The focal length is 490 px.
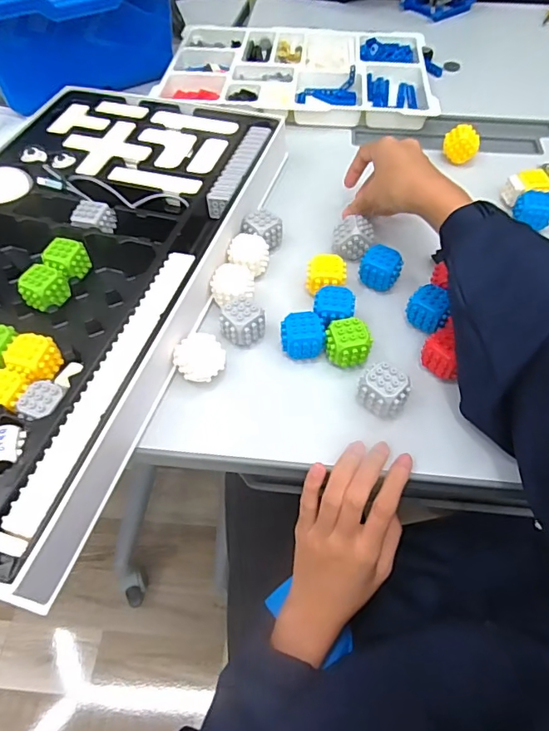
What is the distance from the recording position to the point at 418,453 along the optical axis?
1.320ft

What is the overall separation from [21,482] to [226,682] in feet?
0.730

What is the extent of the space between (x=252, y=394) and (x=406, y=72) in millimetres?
581

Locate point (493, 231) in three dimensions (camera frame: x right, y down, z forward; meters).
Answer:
(0.161, -0.099, 0.357)

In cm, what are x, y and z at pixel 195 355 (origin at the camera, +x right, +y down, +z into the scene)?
(-6.7, -0.8, 41.1)

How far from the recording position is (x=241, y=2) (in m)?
0.930

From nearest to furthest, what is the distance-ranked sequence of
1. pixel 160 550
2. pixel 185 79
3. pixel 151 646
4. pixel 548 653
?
pixel 548 653, pixel 185 79, pixel 151 646, pixel 160 550

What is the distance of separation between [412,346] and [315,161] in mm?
301

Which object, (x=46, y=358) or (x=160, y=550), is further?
(x=160, y=550)

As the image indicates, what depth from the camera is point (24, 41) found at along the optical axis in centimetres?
66.6

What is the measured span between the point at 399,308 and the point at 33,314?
1.150ft

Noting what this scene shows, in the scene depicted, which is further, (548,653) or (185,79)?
(185,79)

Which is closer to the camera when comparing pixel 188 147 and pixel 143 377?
pixel 143 377

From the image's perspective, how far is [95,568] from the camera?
95.0 centimetres

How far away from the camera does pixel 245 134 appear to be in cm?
56.5

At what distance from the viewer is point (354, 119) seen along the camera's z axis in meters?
0.653

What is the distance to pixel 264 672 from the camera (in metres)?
0.373

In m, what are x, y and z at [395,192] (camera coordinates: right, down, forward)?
(0.108, -0.155, 0.434)

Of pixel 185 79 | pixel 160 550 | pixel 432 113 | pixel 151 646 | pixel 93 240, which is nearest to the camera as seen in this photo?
pixel 93 240

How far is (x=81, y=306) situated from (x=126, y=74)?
481mm

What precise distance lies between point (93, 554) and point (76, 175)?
2.460 ft

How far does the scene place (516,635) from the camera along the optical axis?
408 millimetres

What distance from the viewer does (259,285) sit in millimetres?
490
